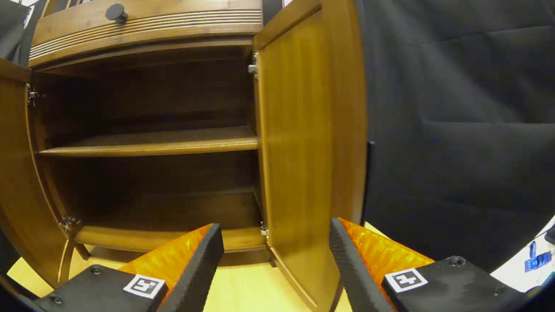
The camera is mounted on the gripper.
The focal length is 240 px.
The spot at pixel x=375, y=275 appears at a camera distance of 0.08 m.
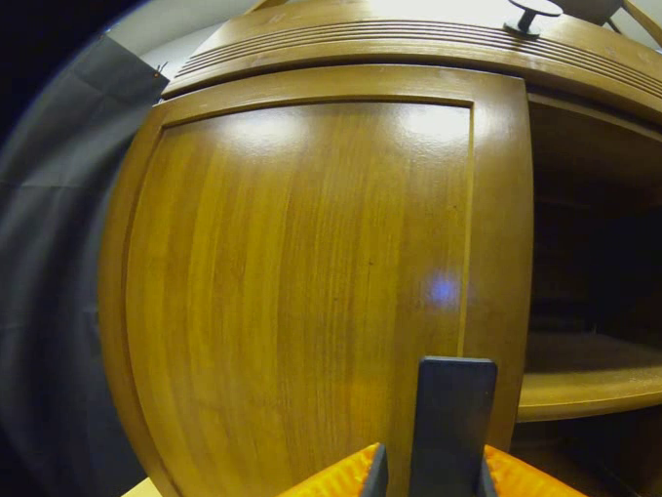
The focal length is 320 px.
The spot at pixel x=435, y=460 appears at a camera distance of 0.09 m.
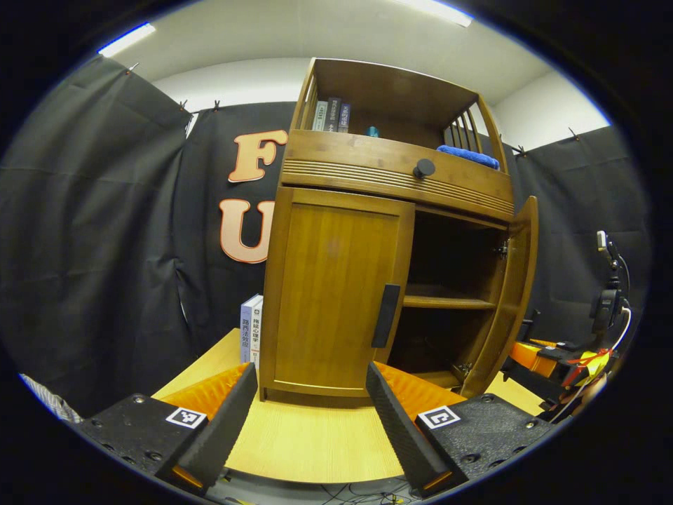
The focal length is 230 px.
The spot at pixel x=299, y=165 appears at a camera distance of 0.43 m.
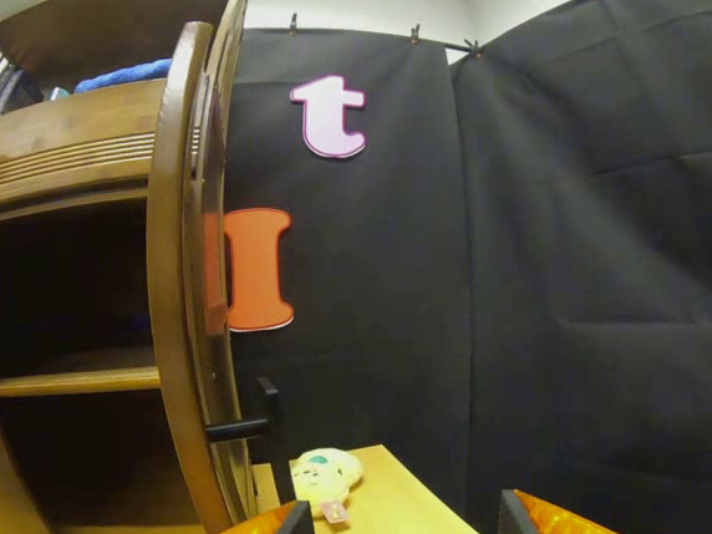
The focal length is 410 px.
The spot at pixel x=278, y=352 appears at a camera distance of 0.77 m.
